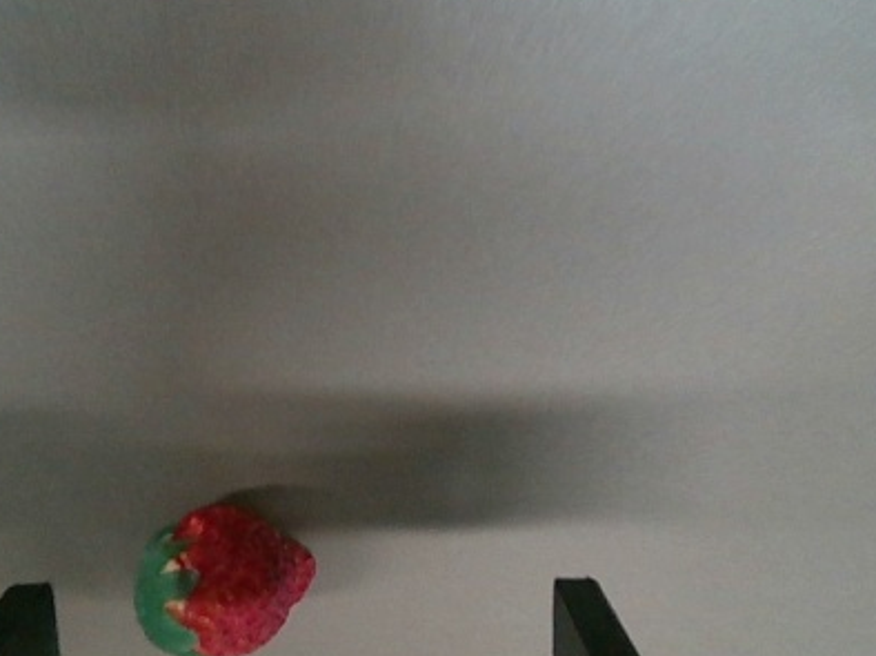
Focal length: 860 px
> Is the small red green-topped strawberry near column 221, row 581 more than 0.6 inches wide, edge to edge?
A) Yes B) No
A) Yes
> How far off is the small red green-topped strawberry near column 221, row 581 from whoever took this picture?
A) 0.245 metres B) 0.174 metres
B) 0.174 metres
